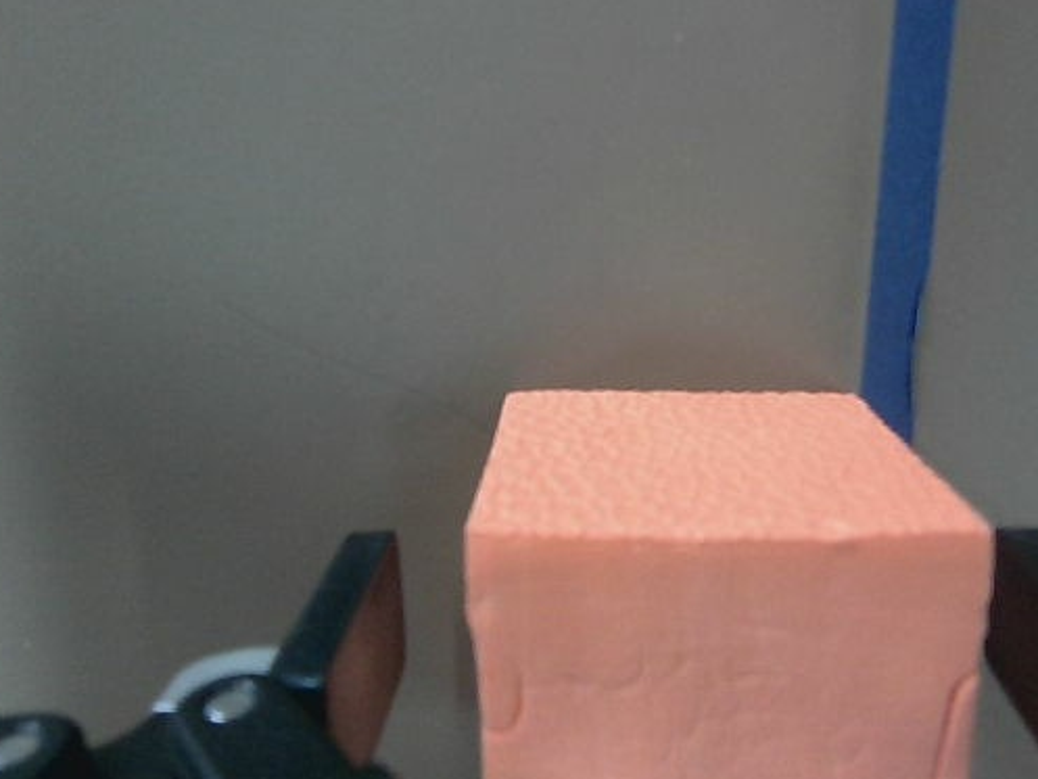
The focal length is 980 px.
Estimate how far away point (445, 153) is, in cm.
16.1
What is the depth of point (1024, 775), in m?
0.185
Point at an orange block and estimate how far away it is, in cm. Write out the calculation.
Position in the image: (732, 587)
Endpoints: (468, 608), (984, 608)
Size in pixels = 984 - 468 = 516 px
Actual size ~ 5.9 cm
Depth = focal length * actual size / size in pixels = 980 * 5.9 / 516 = 11.2 cm
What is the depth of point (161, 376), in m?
0.166
